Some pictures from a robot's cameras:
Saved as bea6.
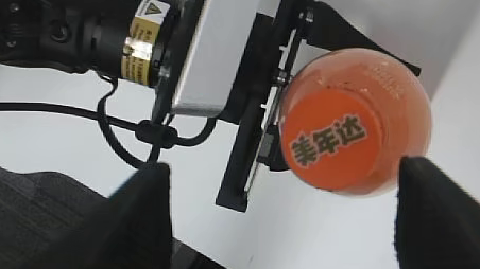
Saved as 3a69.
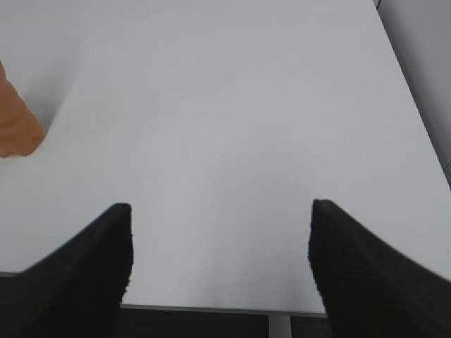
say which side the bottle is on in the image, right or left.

Left

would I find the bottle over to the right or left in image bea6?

Right

